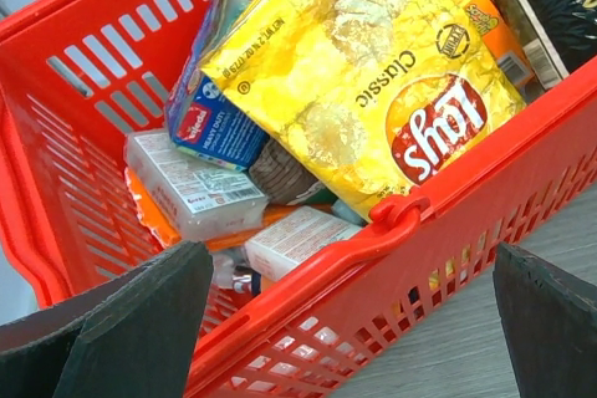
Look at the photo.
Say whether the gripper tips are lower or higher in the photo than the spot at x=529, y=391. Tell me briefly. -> In the photo, the gripper tips appear higher than the spot at x=529, y=391.
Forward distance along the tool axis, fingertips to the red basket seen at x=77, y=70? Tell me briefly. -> It's 23.4 centimetres.
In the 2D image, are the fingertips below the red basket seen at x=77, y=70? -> Yes.
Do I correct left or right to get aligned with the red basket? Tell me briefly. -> From what I can see, left.
